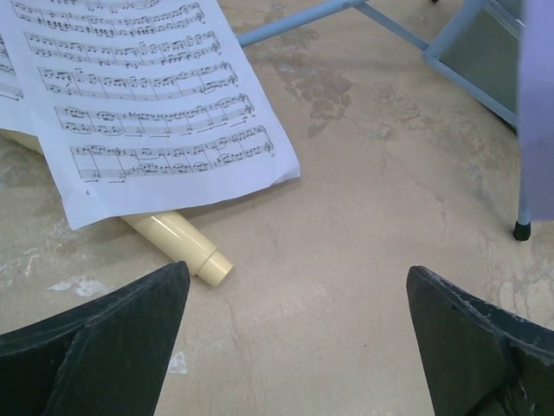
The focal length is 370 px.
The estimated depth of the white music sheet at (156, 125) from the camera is thirteen inches.
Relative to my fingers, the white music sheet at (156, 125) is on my left.
